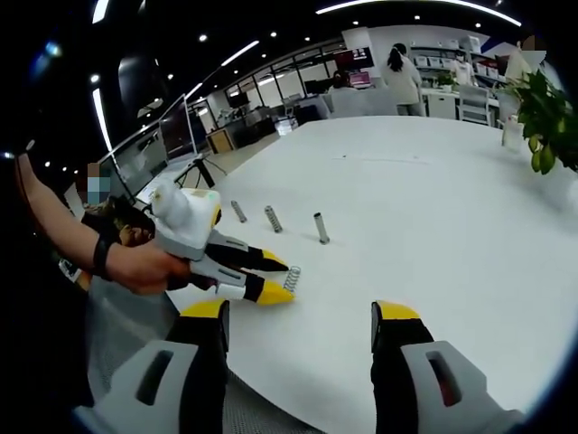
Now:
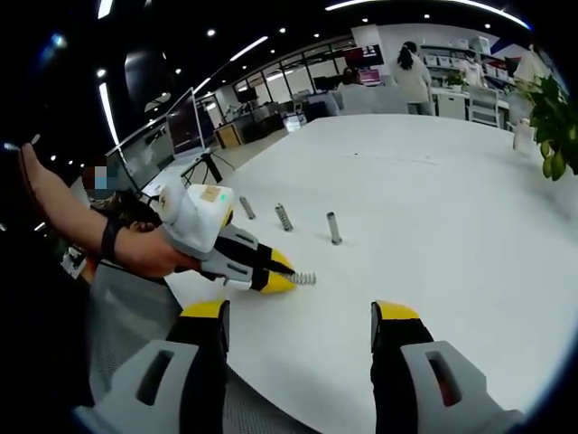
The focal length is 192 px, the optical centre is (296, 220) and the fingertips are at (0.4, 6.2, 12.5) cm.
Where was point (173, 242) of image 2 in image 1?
[165, 243]
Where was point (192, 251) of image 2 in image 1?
[184, 250]
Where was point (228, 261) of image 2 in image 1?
[220, 267]
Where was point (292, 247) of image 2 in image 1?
[282, 247]
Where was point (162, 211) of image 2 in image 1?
[155, 206]
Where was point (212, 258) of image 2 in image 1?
[204, 260]
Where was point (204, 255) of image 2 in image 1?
[196, 253]
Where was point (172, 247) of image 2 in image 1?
[164, 250]
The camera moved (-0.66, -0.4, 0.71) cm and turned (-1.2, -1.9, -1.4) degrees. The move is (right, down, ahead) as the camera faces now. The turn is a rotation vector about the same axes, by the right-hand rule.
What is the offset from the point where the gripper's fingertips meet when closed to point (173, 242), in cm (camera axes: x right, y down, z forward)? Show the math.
Match in image 1: (165, 243)
Lens distortion: too large to triangulate
Depth: about 17.7 cm
Right of the camera: about -13.4 cm
Down from the camera: about 2.4 cm
From the fingertips = (right, down, depth) - fingertips = (-13.4, 2.4, 17.7) - (0.4, 6.2, 12.5) = (-13.8, -3.8, 5.2) cm
Between the fingers? no
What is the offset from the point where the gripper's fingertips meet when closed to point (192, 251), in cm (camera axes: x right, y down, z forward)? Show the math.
Match in image 1: (184, 250)
Lens distortion: too large to triangulate
Depth: about 18.2 cm
Right of the camera: about -11.1 cm
Down from the camera: about 3.3 cm
From the fingertips = (right, down, depth) - fingertips = (-11.1, 3.3, 18.2) - (0.4, 6.2, 12.5) = (-11.5, -2.9, 5.7) cm
Between the fingers? no
